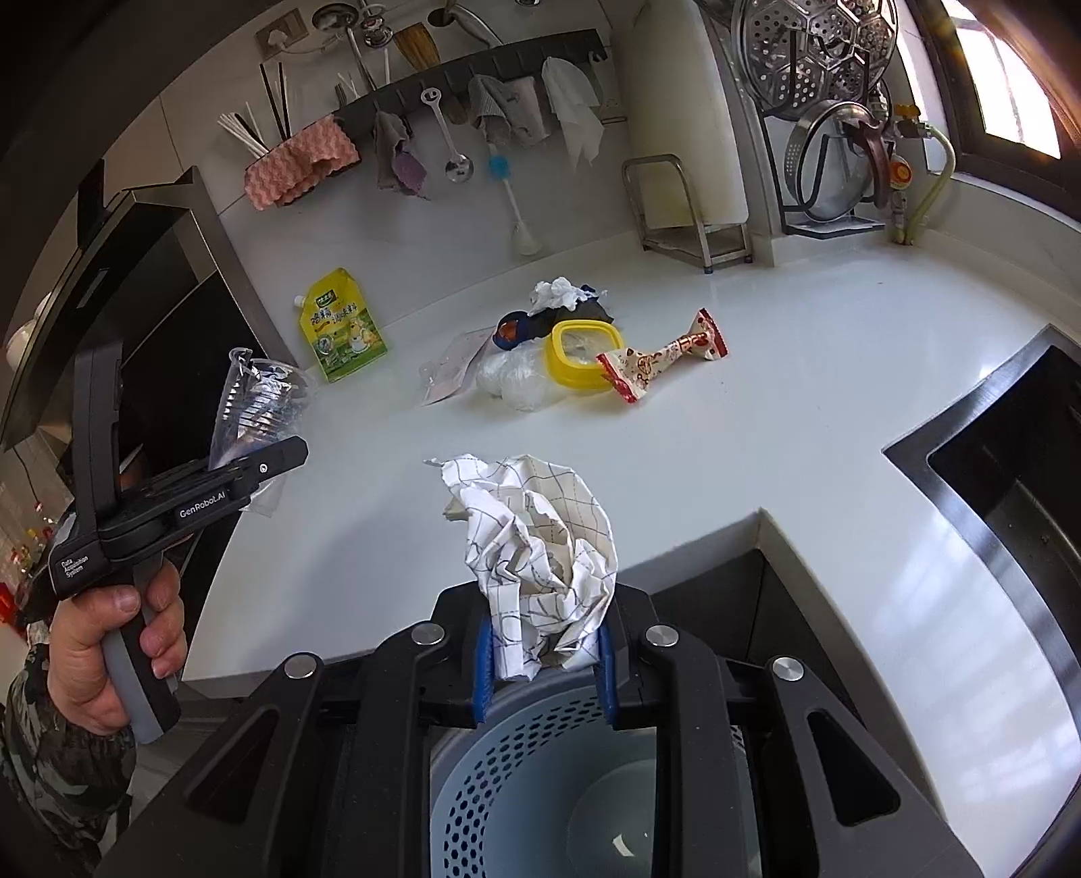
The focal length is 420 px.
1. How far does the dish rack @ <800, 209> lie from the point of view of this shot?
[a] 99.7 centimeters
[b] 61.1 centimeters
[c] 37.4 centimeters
c
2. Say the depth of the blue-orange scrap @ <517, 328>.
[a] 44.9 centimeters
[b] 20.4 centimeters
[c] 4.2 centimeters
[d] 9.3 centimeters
a
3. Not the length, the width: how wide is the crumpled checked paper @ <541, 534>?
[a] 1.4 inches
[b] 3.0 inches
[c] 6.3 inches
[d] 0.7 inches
a
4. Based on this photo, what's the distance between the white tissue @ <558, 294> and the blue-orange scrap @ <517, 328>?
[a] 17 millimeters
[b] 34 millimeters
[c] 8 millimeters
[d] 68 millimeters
d
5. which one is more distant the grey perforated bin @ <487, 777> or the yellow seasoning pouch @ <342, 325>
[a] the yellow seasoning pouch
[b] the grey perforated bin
a
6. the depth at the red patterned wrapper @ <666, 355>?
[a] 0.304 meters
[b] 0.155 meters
a
